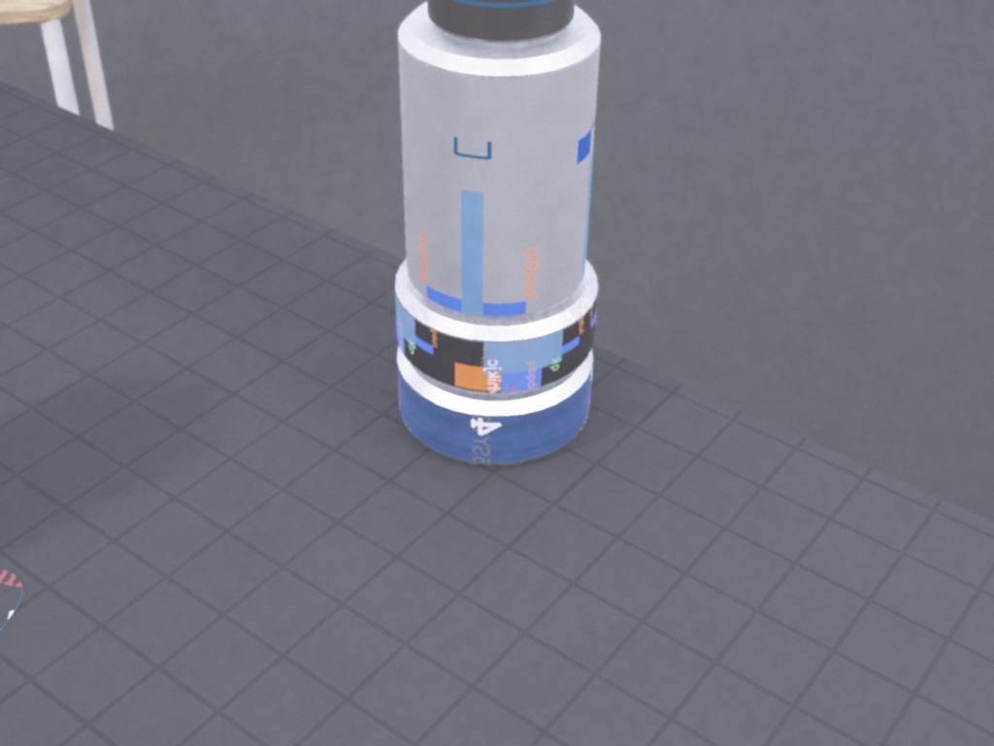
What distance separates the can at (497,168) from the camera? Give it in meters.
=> 0.461
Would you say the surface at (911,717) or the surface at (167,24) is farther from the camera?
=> surface at (167,24)
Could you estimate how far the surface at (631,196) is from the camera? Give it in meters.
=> 2.363
